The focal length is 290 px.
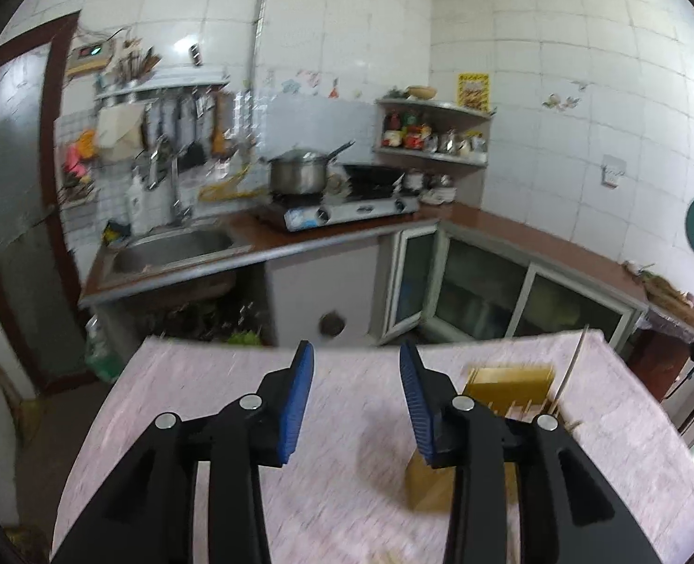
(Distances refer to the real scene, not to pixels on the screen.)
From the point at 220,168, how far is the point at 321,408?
1177mm

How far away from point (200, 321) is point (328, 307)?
0.548m

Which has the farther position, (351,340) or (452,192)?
(452,192)

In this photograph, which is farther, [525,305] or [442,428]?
[525,305]

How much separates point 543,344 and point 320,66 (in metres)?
1.589

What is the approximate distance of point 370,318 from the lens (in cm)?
148.0

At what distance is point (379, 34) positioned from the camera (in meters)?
1.325

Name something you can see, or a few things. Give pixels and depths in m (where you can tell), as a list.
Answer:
- sink (173, 251): 0.968 m
- brown-framed door (24, 205)
- thin stick (572, 364)
- steel pot (297, 174): 1.039 m
- table (215, 378): 0.404 m
- wooden utensil holder (510, 385): 0.232 m

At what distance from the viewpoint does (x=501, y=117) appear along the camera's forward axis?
1417mm

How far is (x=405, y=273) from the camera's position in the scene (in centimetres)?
141.1

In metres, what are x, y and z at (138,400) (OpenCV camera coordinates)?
(-0.316, 0.179, 0.325)

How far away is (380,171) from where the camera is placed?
1.277 m

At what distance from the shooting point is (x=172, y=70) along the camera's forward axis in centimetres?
81.0

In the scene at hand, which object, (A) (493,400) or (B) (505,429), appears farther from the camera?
(A) (493,400)

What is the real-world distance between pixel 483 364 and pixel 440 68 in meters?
2.098

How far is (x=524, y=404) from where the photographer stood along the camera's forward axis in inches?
9.62

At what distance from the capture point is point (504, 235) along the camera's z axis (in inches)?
48.30

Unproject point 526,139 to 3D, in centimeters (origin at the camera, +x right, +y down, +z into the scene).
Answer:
(108.1, -86.1, 134.3)
